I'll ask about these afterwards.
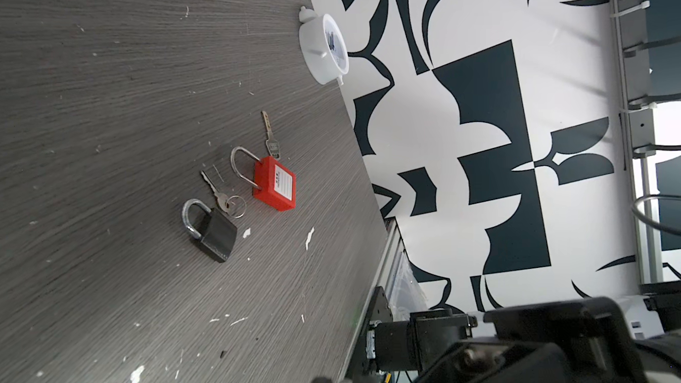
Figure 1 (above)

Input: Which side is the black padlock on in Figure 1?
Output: Left
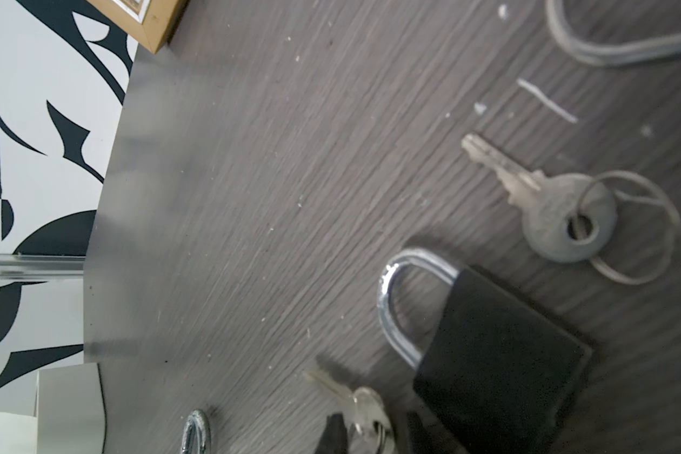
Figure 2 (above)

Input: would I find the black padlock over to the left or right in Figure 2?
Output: Right
